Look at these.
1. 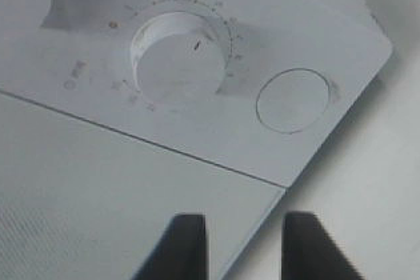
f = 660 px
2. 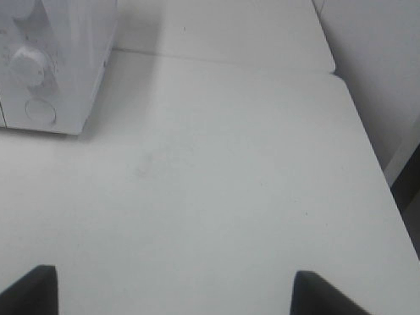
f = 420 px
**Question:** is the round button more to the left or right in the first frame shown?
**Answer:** right

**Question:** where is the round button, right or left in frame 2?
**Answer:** left

